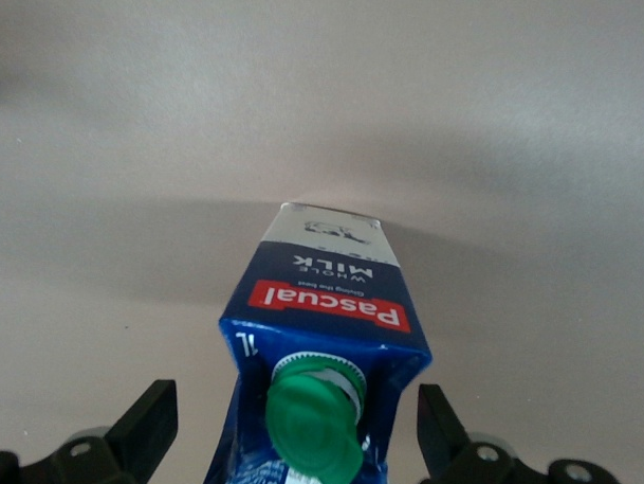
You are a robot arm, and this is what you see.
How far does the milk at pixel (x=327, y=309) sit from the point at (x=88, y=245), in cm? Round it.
25
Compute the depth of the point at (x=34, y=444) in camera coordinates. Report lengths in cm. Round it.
37
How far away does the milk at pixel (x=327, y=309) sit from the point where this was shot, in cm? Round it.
14
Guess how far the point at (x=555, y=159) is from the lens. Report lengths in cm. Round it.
30
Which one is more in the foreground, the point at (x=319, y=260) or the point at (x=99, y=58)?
point at (x=319, y=260)
